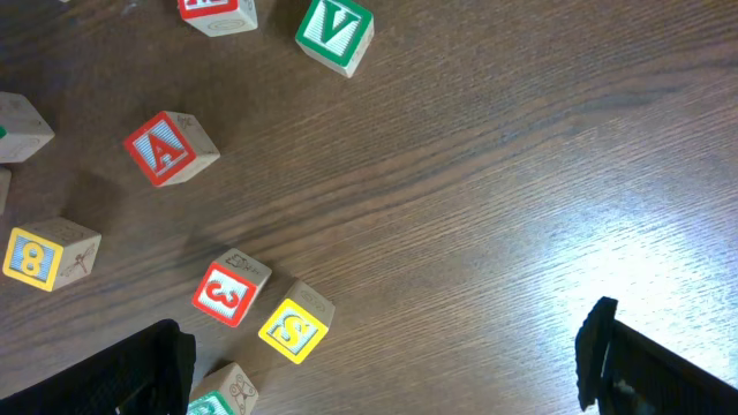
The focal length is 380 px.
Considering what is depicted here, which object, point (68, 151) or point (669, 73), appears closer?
point (669, 73)

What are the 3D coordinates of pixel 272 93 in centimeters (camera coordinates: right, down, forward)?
(-5.5, -6.7, 22.1)

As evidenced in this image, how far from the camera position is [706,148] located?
21.7cm

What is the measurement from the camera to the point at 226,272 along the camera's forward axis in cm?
21.0

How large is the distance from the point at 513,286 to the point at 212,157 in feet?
0.659

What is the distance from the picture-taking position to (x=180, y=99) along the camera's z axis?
224mm

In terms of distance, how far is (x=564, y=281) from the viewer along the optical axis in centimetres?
23.5

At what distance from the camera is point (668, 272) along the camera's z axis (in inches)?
9.09

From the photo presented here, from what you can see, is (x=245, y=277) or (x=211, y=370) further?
(x=211, y=370)

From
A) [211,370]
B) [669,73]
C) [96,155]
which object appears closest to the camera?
[669,73]

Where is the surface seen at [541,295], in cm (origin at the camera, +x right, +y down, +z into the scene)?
(11.2, 5.6, 23.7)

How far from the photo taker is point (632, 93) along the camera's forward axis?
214mm

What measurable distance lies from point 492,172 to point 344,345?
146mm

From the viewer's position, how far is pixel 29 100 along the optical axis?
0.745ft

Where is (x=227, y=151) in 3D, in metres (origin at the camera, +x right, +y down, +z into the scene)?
(-0.084, -0.034, 0.228)

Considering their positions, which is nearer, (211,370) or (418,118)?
(418,118)

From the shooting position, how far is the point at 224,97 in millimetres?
223

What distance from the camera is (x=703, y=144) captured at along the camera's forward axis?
21.7 cm

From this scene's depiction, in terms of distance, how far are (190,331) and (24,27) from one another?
0.689ft

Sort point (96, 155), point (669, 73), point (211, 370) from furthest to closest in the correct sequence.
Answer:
point (211, 370) → point (96, 155) → point (669, 73)

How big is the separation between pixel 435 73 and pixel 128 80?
18.3 centimetres

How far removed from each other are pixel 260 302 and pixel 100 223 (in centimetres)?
11.4

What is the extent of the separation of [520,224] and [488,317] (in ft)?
0.209
